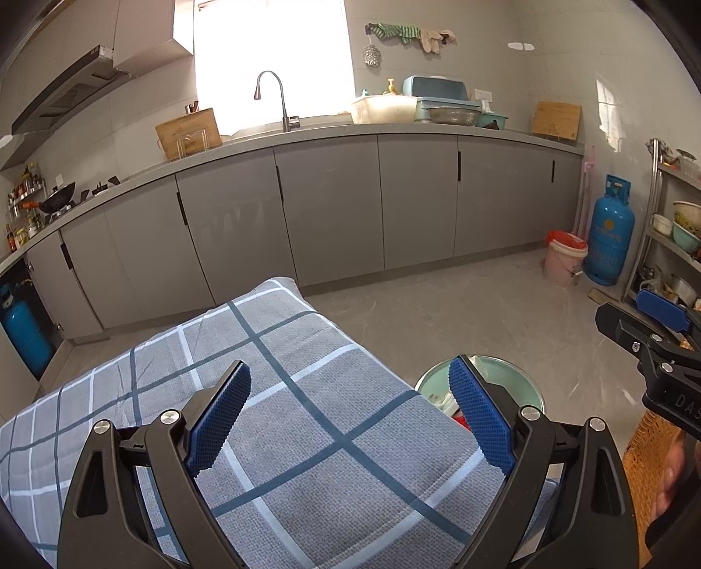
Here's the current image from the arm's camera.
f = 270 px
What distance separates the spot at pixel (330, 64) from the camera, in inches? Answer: 47.3 inches
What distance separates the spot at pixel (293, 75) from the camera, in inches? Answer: 47.0 inches
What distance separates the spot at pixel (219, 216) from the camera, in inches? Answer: 39.6 inches
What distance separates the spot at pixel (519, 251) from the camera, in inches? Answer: 59.7 inches
